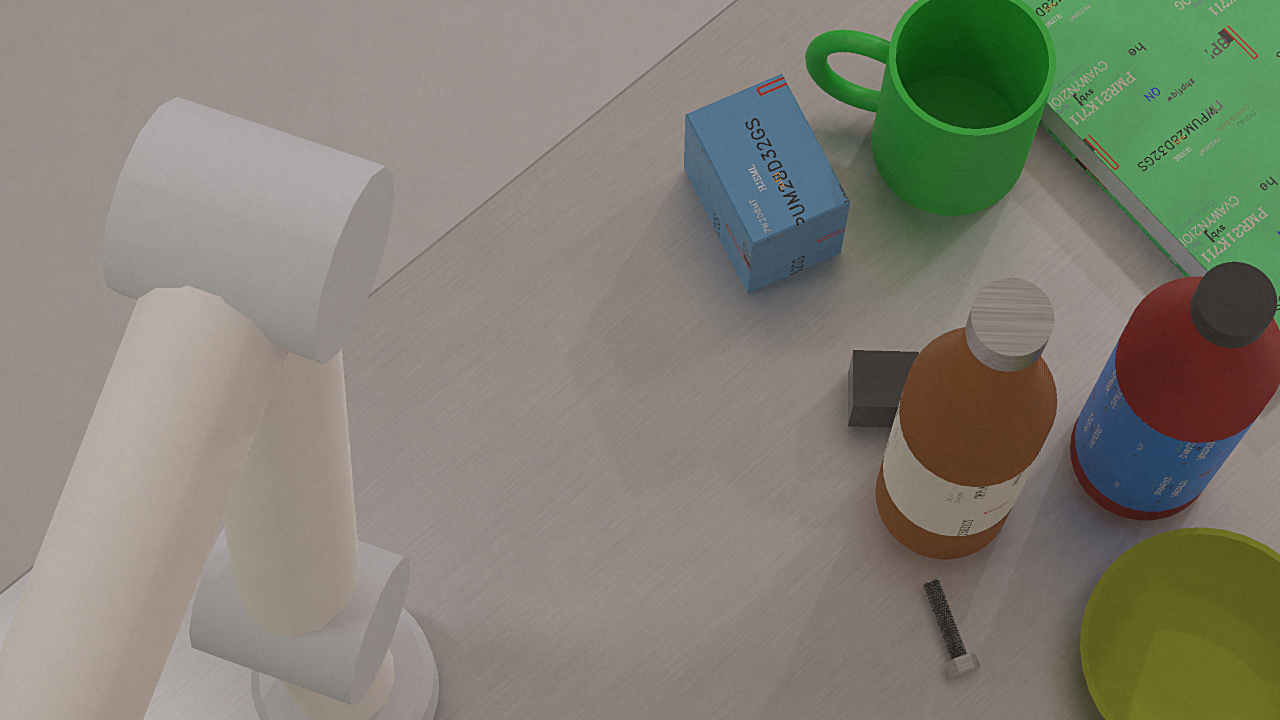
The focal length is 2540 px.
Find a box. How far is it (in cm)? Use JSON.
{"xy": [765, 183], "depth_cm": 111.0}
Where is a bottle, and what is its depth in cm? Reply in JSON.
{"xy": [1178, 392], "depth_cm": 98.5}
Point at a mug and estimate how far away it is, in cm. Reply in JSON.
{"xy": [955, 86], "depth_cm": 118.8}
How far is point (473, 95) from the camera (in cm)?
215.2
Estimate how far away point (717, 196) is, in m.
1.130
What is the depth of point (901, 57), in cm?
114.2
